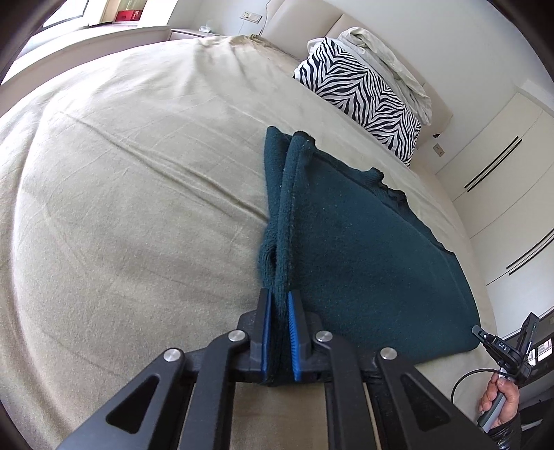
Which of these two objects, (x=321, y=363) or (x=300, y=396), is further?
(x=300, y=396)

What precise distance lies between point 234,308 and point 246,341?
4.4 centimetres

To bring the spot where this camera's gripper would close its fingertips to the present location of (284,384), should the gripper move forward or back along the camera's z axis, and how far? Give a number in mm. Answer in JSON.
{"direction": "back", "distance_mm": 27}

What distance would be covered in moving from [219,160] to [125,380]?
171mm

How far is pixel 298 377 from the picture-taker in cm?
6.2

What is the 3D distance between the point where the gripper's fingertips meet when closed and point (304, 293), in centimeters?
2.0

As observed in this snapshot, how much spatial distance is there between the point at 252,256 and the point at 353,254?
93mm

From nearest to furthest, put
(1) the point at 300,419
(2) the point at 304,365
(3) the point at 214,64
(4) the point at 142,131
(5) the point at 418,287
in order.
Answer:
(2) the point at 304,365
(1) the point at 300,419
(4) the point at 142,131
(5) the point at 418,287
(3) the point at 214,64

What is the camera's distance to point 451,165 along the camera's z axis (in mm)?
1702

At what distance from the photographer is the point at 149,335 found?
82 millimetres

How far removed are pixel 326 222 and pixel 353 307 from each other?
77mm

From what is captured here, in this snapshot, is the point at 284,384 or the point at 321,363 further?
the point at 284,384

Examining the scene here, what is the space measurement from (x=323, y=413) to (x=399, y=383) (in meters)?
0.089

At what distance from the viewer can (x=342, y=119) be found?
523 millimetres

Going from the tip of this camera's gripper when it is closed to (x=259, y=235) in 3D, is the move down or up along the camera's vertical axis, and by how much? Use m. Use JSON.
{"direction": "up", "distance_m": 0.038}

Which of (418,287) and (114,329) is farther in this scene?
(418,287)

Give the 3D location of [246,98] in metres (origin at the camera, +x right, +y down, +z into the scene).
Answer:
(-0.048, -0.220, 0.274)

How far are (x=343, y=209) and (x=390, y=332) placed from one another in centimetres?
13.0

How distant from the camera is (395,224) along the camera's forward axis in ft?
0.837

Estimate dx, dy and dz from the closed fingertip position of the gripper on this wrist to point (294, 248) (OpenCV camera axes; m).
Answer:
(0.012, -0.028, 0.019)

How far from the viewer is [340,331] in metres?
0.139

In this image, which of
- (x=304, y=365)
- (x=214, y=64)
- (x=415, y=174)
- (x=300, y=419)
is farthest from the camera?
(x=415, y=174)

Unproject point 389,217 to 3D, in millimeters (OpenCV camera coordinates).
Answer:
(148, -29, 254)

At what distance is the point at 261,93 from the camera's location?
0.320m

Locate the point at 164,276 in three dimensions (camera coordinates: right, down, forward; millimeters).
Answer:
(-60, 20, 102)

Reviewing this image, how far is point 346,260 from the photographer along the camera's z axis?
0.571ft

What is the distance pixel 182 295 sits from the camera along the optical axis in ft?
0.337
